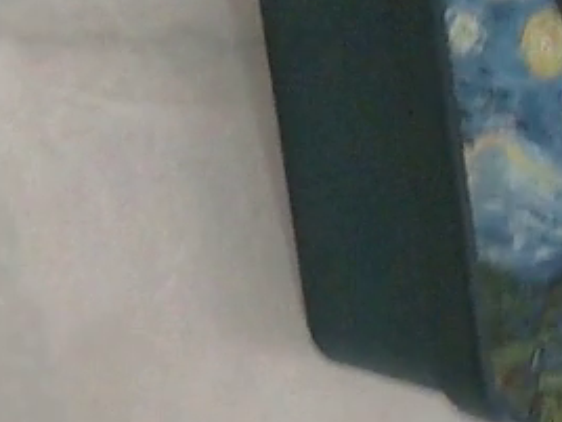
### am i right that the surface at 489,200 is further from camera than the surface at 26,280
Nope.

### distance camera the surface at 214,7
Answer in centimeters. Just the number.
20.5

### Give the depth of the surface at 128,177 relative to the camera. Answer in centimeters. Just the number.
19.5

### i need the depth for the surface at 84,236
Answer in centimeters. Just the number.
19.0

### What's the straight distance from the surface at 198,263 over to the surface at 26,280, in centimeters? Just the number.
4.2

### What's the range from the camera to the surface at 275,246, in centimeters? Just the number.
20.9

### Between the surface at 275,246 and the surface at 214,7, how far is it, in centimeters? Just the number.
6.1

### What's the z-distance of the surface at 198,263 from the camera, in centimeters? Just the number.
20.1

